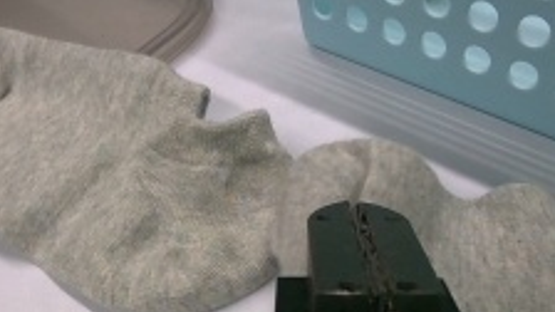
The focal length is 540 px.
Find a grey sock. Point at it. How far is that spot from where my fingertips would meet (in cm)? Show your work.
Where the fingertips would meet: pixel (348, 244), depth ≈ 11.2 cm
Grey sock: pixel (50, 132), depth ≈ 18.7 cm
Forward = object depth - fingertip depth = 18.7 - 11.2 = 7.5 cm
Right of the fingertips ≈ -9.8 cm
Down from the fingertips ≈ -3.5 cm
Total distance = sqrt(forward^2 + right^2 + down^2) = sqrt(7.5^2 + (-9.8)^2 + (-3.5)^2) = 12.8 cm
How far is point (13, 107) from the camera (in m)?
0.202
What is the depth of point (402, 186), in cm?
12.2
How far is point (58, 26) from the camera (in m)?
0.243
